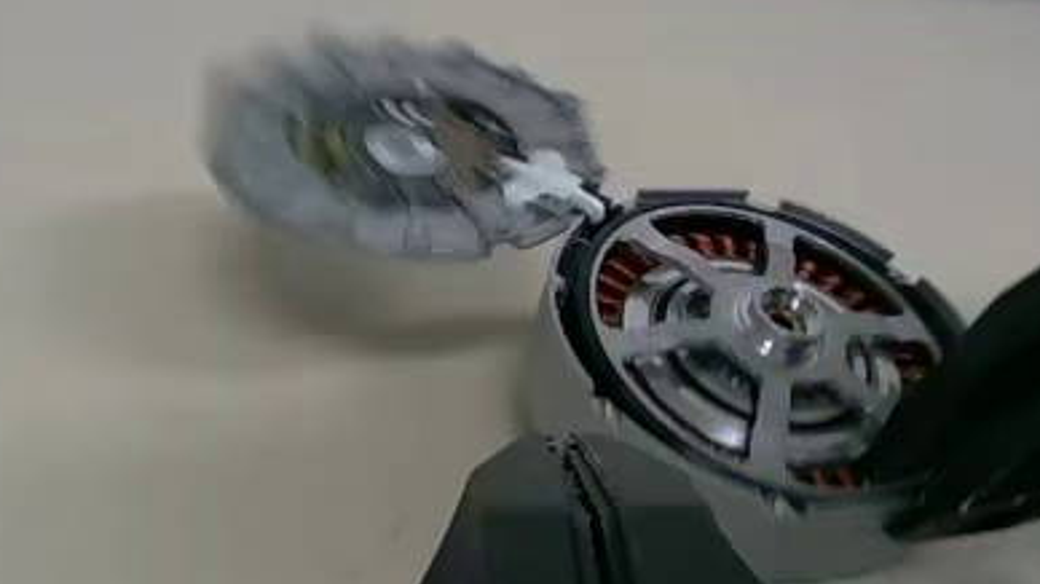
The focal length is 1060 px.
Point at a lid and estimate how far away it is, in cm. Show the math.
Position in the image: (387, 148)
Edge pixels: (210, 150), (591, 150)
Apparent size = 591 - 210 = 381 px
Physical size ≈ 8.7 cm
Depth = focal length × physical size / apparent size = 1060 × 8.7 / 381 = 24.2 cm
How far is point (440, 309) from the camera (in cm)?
26.1
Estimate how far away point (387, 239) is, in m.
0.225
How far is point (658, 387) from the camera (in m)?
0.198
